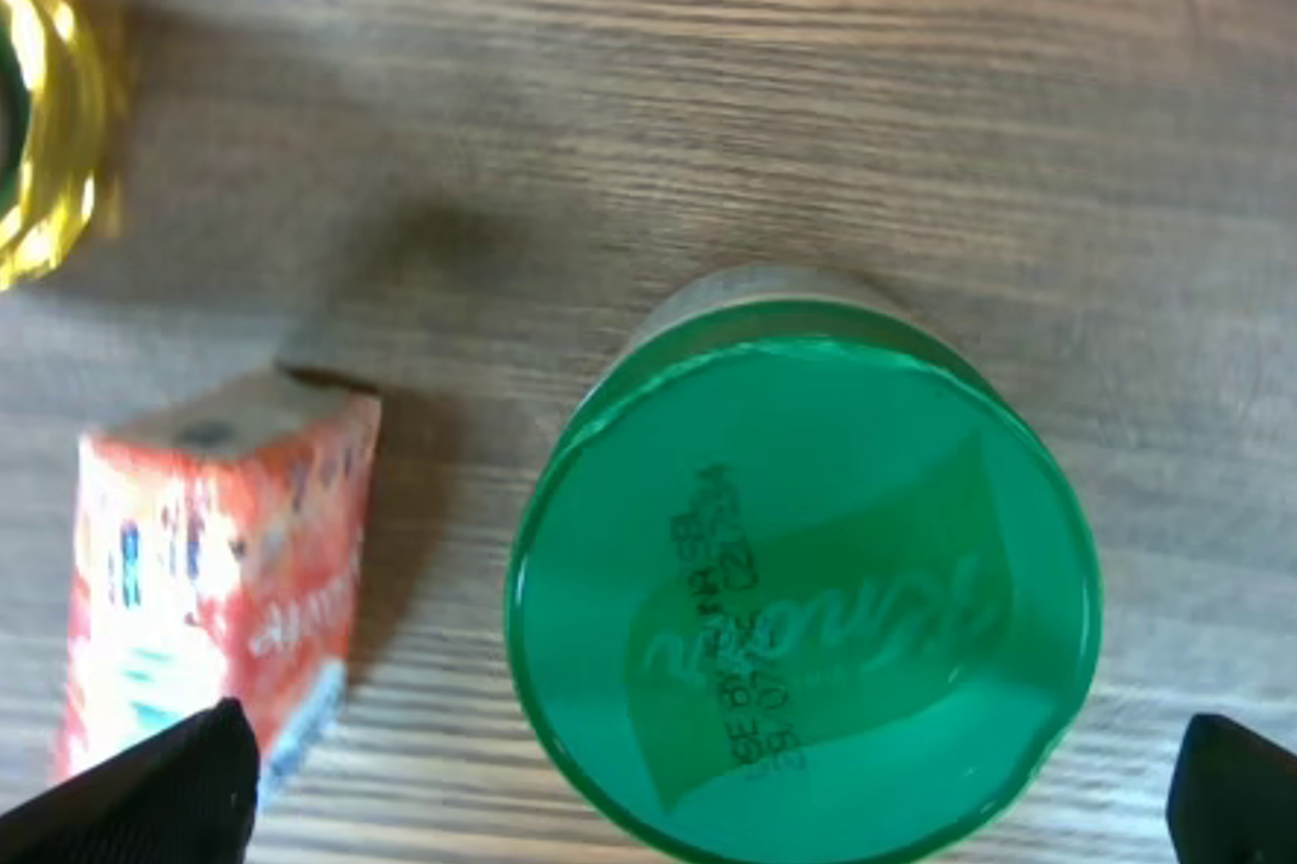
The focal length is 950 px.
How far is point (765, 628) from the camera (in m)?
0.106
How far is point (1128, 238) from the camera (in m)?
0.175
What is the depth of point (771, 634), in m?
0.106
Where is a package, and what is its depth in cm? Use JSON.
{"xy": [218, 531], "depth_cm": 13.7}
